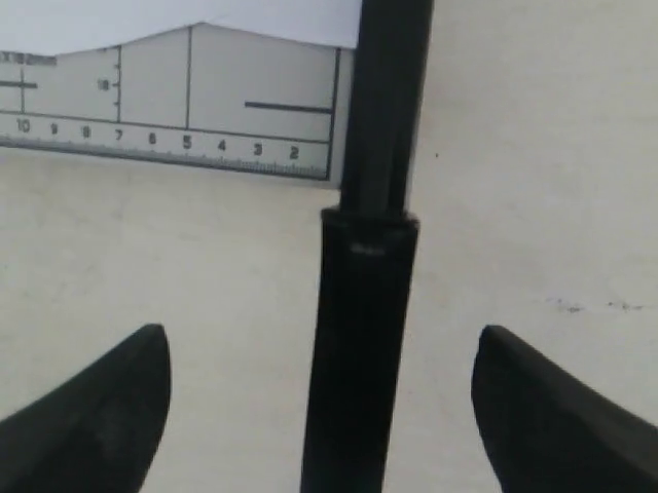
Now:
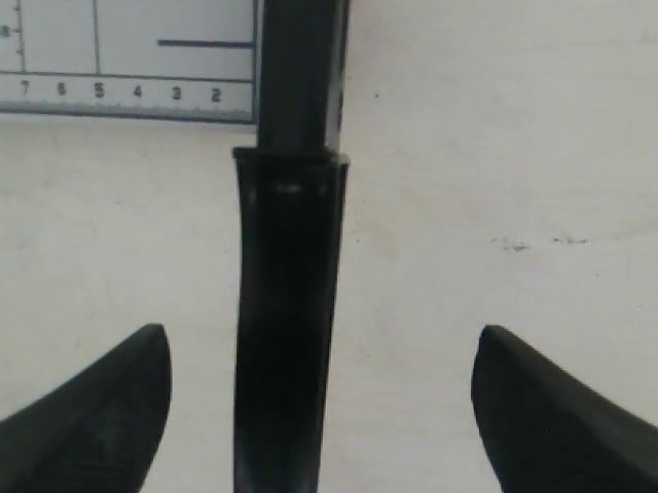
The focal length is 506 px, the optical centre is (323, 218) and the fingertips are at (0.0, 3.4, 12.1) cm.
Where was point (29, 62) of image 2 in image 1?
[124, 113]
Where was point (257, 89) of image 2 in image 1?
[337, 153]
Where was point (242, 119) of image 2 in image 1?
[316, 176]
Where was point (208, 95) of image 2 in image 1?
[286, 152]
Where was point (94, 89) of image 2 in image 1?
[182, 141]
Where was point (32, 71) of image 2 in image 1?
[126, 121]
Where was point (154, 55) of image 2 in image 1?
[241, 115]
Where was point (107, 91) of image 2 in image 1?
[194, 144]
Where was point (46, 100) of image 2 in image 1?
[137, 147]
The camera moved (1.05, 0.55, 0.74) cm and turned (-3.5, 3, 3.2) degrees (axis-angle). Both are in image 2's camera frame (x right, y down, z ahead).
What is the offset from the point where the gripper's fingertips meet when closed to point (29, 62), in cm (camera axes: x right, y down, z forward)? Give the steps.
In image 1: (124, 113)
Lens distortion: small
With the camera's turn undone = (124, 113) rotated by (3.5, -3, -3.2) degrees = (83, 90)
Disparity in x = 83 - 29 = 54 px
Pixels from centre = 83 - 323 = -240 px
Depth = (focal length × move right - pixels from centre × move ahead) / disparity = (506 × 1.05 - (-240) × 0.74) / 54 = (531.3 - (-177.6)) / 54 = 708.9 / 54 = 13.1 cm
Right of the camera = (x - centre x) × depth / focal length = (29 - 323) × 13.1 / 506 = -7.6 cm
Down from the camera = (y - centre y) × depth / focal length = (62 - 218) × 13.1 / 506 = -4.0 cm
From the fingertips = (right, down, depth) - fingertips = (-7.6, -4.0, 13.1) - (0.0, 3.4, 12.1) = (-7.6, -7.4, 1.0) cm
Between the fingers? no
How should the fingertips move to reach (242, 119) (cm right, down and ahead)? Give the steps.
In image 1: (316, 176)
Lens distortion: small
With the camera's turn undone = (316, 176) rotated by (3.5, -3, -3.2) degrees = (286, 146)
Disparity in x = 286 - 242 = 44 px
Pixels from centre = 286 - 323 = -37 px
Depth = (focal length × move right - pixels from centre × move ahead) / disparity = (506 × 1.05 - (-37) × 0.74) / 44 = (531.3 - (-27.38)) / 44 = 558.68 / 44 = 12.7 cm
Right of the camera = (x - centre x) × depth / focal length = (242 - 323) × 12.7 / 506 = -2.0 cm
Down from the camera = (y - centre y) × depth / focal length = (119 - 218) × 12.7 / 506 = -2.5 cm
From the fingertips = (right, down, depth) - fingertips = (-2.0, -2.5, 12.7) - (0.0, 3.4, 12.1) = (-2.0, -5.9, 0.6) cm
Between the fingers? no
